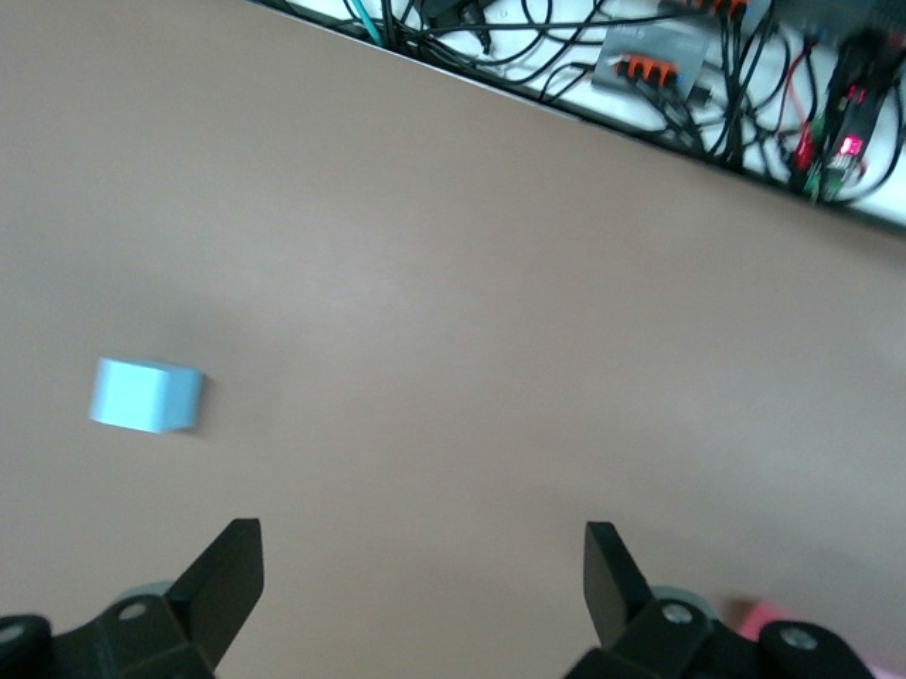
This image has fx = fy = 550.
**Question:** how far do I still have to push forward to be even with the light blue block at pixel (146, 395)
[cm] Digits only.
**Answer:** 34.4

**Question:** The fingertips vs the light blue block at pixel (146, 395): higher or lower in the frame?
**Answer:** lower

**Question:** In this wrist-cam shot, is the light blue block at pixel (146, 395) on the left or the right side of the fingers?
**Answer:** left

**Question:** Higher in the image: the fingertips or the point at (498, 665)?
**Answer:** the fingertips

